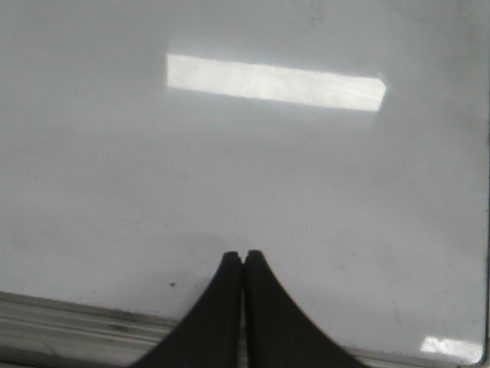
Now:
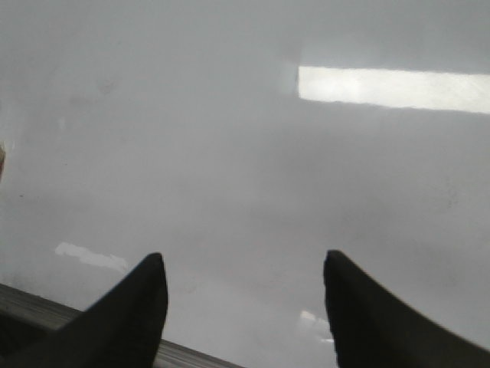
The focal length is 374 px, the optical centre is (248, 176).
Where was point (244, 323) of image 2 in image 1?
[2, 225]
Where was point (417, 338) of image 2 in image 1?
on the gripper
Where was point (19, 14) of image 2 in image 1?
out of view
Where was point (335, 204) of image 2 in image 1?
[157, 42]
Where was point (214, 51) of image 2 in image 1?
out of view
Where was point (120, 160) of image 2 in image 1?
out of view
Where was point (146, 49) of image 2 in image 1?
out of view
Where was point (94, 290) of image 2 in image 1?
out of view
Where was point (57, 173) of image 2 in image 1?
out of view
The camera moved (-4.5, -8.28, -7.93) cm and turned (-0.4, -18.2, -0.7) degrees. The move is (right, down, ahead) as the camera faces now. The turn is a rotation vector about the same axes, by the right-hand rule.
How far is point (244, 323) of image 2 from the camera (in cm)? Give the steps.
Same point in image 1: (2, 225)
Lens distortion: small
With the camera's turn undone = (2, 225) rotated by (0.4, 18.2, 0.7) degrees = (147, 214)
Parallax in y = 214 - 323 = -109 px
Pixels from centre = 214 - 176 = 38 px
Depth = (focal length · move down - pixels from centre · move ahead) / parallax = (374 · (-8.28) - 38 · (-7.93)) / (-109) = (-3096.72 - (-301.34)) / (-109) = -2795.38 / (-109) = 25.6 cm
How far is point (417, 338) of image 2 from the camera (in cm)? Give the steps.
Same point in image 1: it moves with the camera, so can't triangulate
Estimated depth ≈ 6.8 cm
